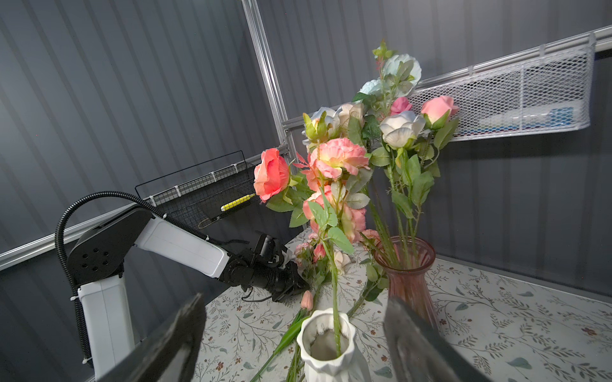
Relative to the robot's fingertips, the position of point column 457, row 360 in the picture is lower.
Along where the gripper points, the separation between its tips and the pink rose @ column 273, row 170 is 228 mm.
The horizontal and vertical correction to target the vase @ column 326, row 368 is 35 mm right and 174 mm down.
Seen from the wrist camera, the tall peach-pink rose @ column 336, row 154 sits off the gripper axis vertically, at 8 mm up.
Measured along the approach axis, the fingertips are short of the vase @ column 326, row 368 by 58 mm.
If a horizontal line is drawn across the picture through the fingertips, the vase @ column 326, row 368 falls below it.
